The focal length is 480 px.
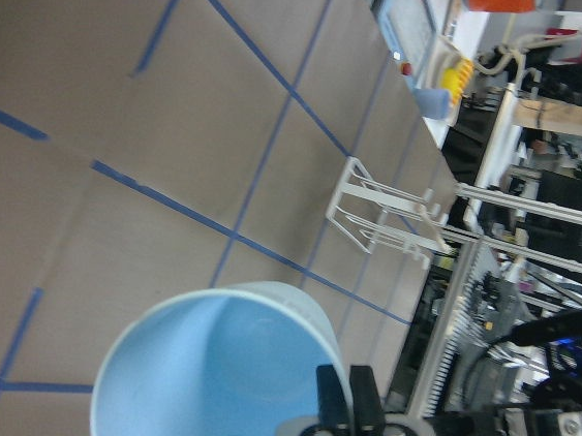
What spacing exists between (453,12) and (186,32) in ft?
3.47

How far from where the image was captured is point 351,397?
0.13 m

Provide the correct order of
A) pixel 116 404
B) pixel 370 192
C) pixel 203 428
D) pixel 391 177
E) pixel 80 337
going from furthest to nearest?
pixel 391 177 > pixel 370 192 > pixel 80 337 > pixel 203 428 > pixel 116 404

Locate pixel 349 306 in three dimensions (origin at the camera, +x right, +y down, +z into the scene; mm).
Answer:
(138, 207, 1116)

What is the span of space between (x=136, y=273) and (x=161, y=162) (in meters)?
0.14

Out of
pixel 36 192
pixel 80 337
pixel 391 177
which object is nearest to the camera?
pixel 36 192

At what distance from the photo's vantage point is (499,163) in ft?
7.42

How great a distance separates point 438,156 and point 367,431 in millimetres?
1304

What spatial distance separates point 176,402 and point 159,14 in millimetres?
454

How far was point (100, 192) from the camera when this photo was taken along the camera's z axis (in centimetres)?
52.2

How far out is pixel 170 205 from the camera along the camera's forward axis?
0.60 meters

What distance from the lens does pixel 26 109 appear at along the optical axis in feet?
1.44

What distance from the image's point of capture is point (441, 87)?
133.6 centimetres

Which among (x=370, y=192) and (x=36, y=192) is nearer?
(x=36, y=192)

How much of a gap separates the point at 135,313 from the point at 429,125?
1000mm

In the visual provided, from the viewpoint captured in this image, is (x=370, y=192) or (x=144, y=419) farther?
(x=370, y=192)

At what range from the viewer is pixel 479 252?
6.678 ft

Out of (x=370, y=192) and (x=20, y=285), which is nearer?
(x=20, y=285)

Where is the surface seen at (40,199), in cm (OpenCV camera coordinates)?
(-24.2, -1.7, 47.2)

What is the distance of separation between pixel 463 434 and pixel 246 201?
0.44m

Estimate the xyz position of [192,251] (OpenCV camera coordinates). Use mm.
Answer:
(-133, 46, 655)

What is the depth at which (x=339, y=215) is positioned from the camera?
96.0 cm

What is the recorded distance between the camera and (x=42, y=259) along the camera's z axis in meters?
0.49
